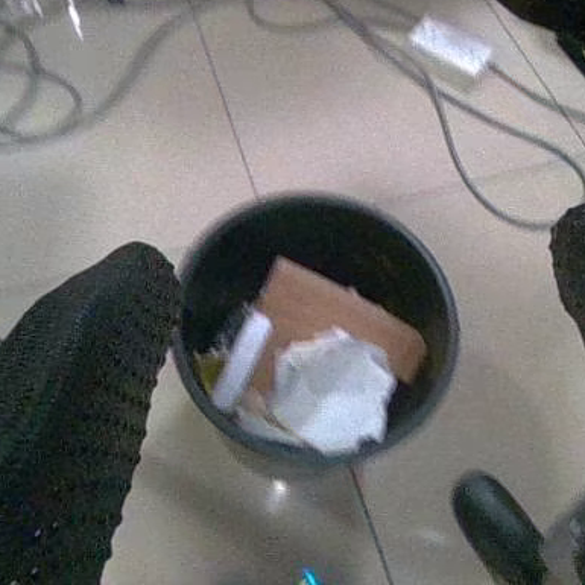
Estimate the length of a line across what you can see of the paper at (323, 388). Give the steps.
Actual size ~ 10.7 cm
Opposite edges: (275, 378), (386, 403)
Size in the image = sqrt((386 - 275)**2 + (403 - 378)**2) = 114 px
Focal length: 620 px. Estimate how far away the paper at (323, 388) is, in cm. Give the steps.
Depth = focal length * actual size / size in the image = 620 * 10.7 / 114 = 58.2 cm
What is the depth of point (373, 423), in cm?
57.5
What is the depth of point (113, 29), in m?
1.00
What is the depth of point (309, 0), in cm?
109.3
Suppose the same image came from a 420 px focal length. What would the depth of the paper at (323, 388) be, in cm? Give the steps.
Depth = focal length * actual size / size in the image = 420 * 10.7 / 114 = 39.4 cm
